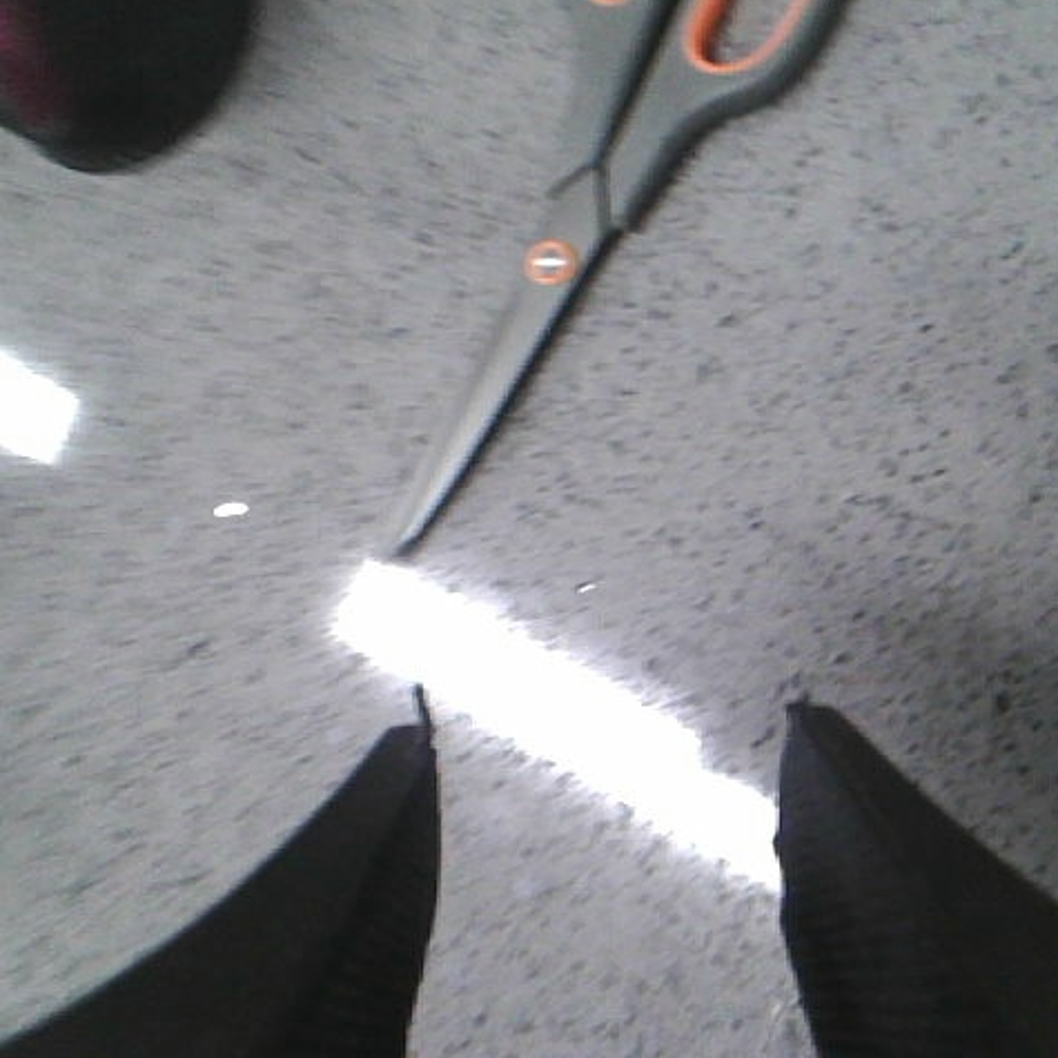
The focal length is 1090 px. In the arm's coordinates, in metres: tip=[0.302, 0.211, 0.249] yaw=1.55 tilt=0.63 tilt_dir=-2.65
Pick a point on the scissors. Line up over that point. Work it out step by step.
Scissors: pixel (653, 83)
Where the gripper would land: (820, 742)
Gap right in the picture ~ -0.024 m
Gap up in the picture ~ 0.151 m
Picture right, in the arm's axes = (cos(yaw), sin(yaw)) = (cos(1.55), sin(1.55)) = (0.021, 1.000)
Picture up, in the arm's axes = (-sin(yaw), cos(yaw)) = (-1.000, 0.021)
Move = gap right * picture right + gap up * picture up = -0.024 * (0.021, 1.000) + 0.151 * (-1.000, 0.021) = (-0.152, -0.021) m
Goal = tip + move = (0.302, 0.211) + (-0.152, -0.021) = (0.150, 0.190) m
Length of the move = sqrt((-0.152)**2 + (-0.021)**2) = 0.153 m
Lined up already (within 0.02 m)? 0.153 >= 0.02, so no
